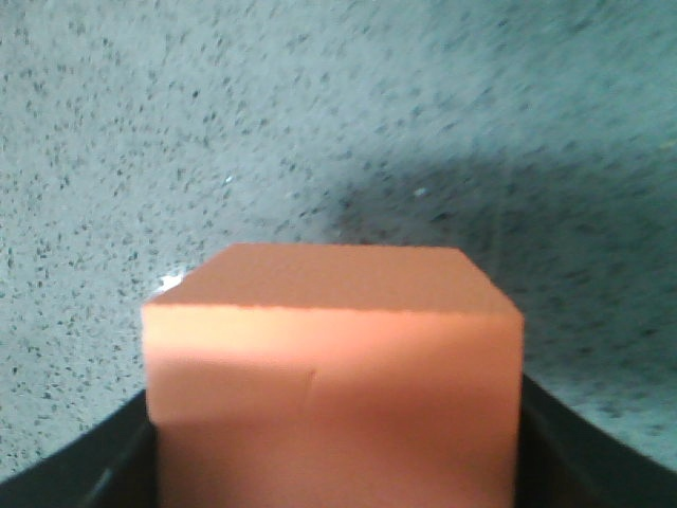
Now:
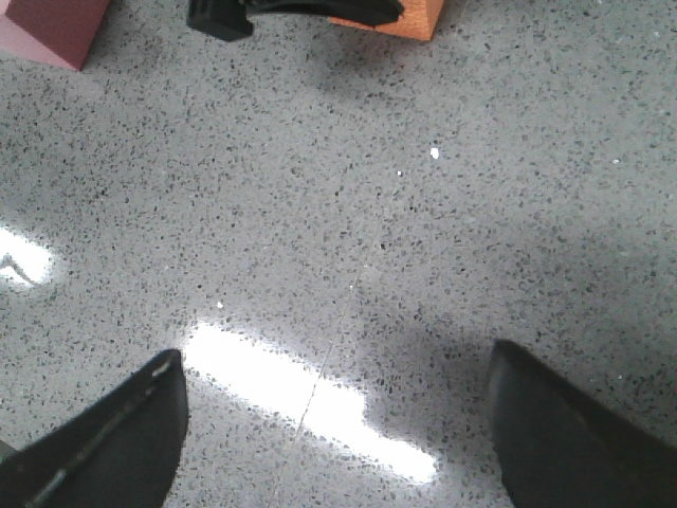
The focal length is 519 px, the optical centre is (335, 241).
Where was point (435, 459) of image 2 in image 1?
out of view
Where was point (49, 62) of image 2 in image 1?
out of view
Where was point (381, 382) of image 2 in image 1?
out of view
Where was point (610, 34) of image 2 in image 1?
out of view
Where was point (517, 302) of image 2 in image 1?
out of view
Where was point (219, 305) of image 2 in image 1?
out of view
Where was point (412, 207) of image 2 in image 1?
out of view
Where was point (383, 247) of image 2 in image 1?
out of view
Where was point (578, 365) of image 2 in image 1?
out of view
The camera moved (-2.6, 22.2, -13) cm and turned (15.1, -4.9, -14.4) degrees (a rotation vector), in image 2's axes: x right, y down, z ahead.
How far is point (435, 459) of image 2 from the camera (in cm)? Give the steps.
In image 1: out of view, so can't triangulate
Depth ≈ 23.8 cm
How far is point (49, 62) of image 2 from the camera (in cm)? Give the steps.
In image 1: out of view, so can't triangulate
Depth ≈ 34.0 cm
